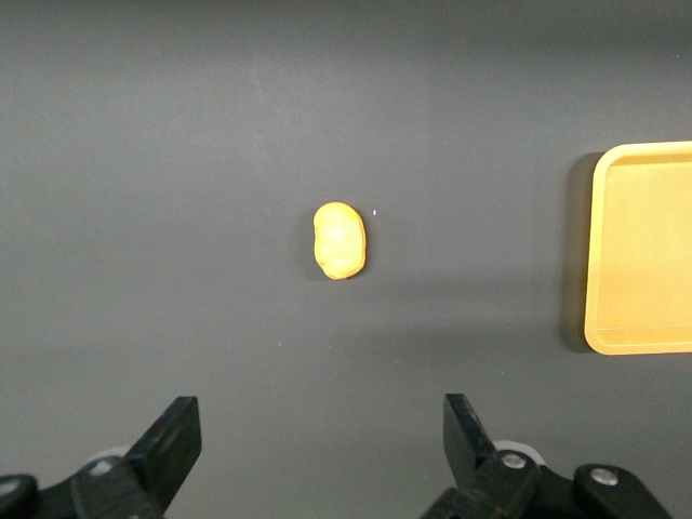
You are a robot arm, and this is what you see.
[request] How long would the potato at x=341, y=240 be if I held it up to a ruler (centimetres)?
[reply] 9.4 centimetres
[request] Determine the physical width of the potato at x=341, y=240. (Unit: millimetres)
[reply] 65 millimetres
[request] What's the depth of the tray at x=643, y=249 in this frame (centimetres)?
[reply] 53.5 centimetres
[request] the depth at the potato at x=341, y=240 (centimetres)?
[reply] 49.6 centimetres
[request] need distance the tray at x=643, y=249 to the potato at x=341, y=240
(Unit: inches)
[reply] 15.4 inches
